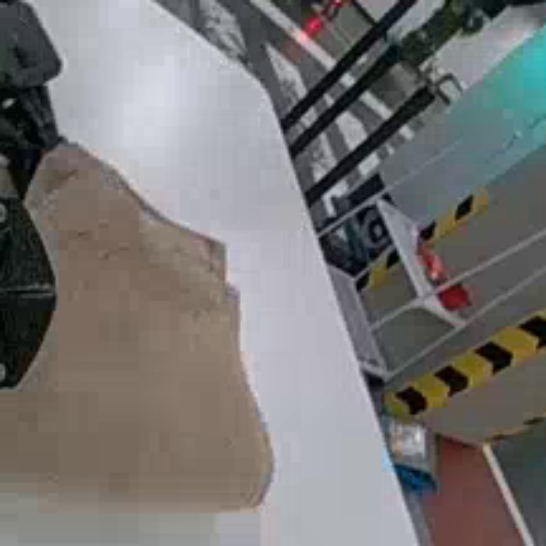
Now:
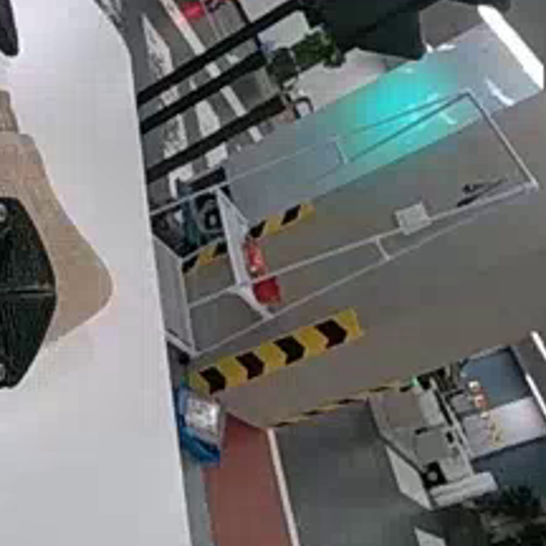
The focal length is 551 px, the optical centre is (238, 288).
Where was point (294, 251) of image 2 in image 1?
[477, 249]
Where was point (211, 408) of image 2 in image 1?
[415, 432]
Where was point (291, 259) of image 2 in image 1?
[477, 259]
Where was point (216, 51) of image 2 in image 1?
[347, 60]
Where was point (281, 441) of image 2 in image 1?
[501, 456]
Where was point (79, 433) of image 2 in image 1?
out of view
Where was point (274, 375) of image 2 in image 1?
[480, 387]
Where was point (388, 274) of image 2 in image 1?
out of view
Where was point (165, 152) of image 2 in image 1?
[316, 174]
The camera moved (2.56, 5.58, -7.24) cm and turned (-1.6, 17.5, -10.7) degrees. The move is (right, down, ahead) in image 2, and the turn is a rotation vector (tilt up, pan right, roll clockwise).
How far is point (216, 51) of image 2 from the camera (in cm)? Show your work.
In image 1: (347, 60)
Lens distortion: small
Corrected for the turn = (347, 60) rotated by (1.6, -17.5, 10.7) degrees = (220, 56)
Disparity in y = 56 - 51 = 5 px, too small to triangulate
Depth ≈ 216.9 cm
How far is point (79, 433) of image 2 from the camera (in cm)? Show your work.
In image 1: out of view, so can't triangulate
Depth ≈ 43.0 cm
